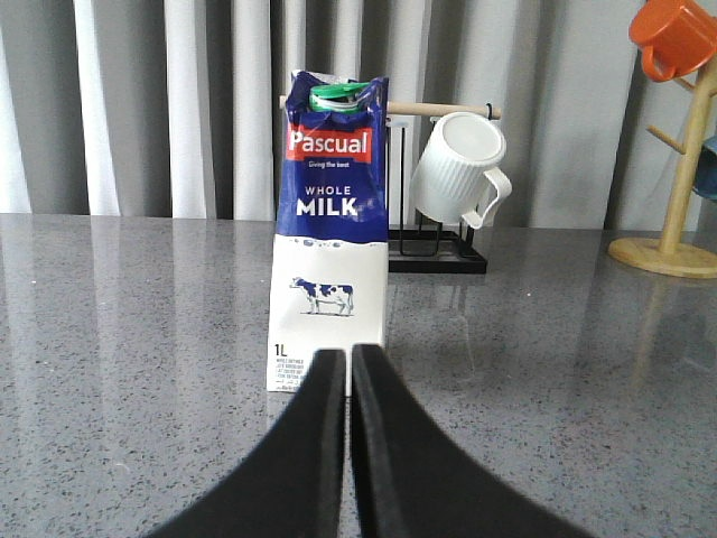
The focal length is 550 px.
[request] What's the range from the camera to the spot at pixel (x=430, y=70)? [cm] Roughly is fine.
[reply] 77 cm.
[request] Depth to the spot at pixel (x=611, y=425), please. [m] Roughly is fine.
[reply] 0.35 m.
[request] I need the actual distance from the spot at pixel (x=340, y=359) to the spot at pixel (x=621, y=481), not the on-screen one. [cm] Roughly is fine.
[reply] 26 cm.
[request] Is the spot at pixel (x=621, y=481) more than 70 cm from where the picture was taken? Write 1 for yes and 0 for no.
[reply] 0
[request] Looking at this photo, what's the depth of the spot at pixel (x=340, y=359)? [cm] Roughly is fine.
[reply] 11 cm.
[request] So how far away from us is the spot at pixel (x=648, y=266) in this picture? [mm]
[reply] 651 mm.
